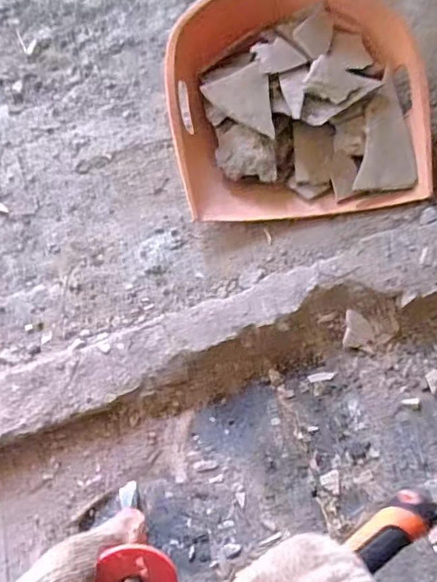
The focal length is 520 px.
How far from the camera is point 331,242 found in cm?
74.0

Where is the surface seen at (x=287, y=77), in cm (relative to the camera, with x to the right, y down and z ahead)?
(10.5, -32.5, 79.1)

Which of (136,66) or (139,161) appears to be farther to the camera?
(136,66)

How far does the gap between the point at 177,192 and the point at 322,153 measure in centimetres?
23.2

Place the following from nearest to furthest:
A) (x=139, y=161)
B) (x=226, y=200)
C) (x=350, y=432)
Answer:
(x=350, y=432) < (x=226, y=200) < (x=139, y=161)

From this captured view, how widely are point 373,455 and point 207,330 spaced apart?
0.240m

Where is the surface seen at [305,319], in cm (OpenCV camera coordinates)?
(10.9, 3.5, 64.4)

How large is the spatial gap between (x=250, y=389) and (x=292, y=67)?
0.495 m

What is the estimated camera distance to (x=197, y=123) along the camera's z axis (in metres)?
0.818

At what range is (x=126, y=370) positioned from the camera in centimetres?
62.8

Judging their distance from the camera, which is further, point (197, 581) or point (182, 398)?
point (182, 398)

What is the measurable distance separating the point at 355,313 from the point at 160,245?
30.5 centimetres

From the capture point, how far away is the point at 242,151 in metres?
0.782

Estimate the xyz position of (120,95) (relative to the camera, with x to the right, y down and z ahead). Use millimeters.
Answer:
(-181, -364, 978)

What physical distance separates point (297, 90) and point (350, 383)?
0.445 metres

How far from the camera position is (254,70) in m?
0.801

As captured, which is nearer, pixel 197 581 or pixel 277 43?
pixel 197 581

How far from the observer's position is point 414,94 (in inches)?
31.02

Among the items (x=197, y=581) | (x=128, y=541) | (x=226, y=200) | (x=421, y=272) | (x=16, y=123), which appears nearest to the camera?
(x=128, y=541)

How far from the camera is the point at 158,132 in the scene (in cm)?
90.8

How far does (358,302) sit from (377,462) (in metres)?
0.194

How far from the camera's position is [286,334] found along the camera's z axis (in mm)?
639

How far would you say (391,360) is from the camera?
628 millimetres
